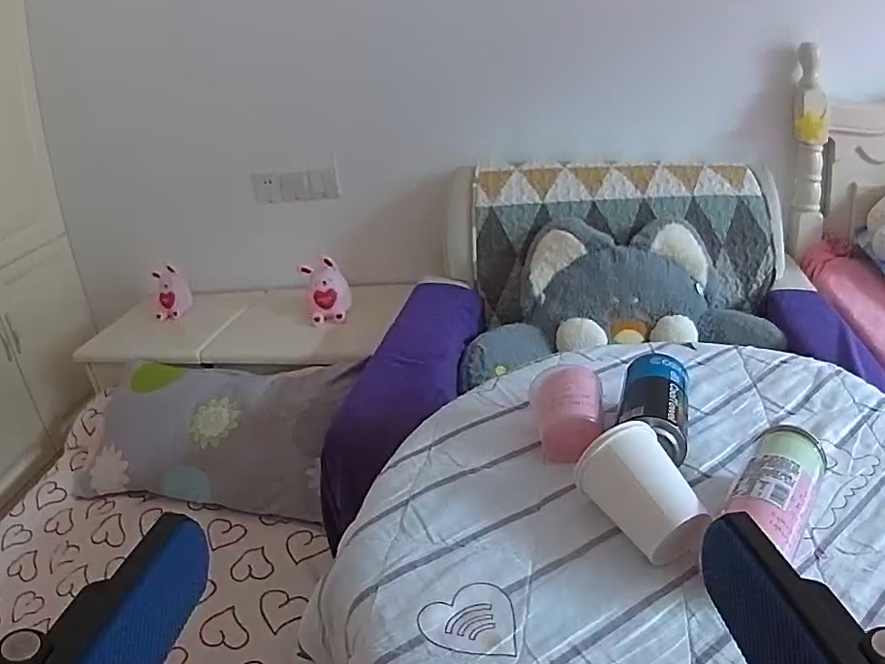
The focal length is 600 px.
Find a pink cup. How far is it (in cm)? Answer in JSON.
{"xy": [563, 395], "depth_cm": 51.3}
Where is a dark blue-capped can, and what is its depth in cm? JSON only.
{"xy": [655, 395], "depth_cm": 48.6}
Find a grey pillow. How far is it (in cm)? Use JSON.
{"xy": [203, 435], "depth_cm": 116.3}
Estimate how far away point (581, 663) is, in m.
0.328
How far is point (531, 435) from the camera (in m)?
0.557
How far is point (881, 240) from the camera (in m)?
1.075
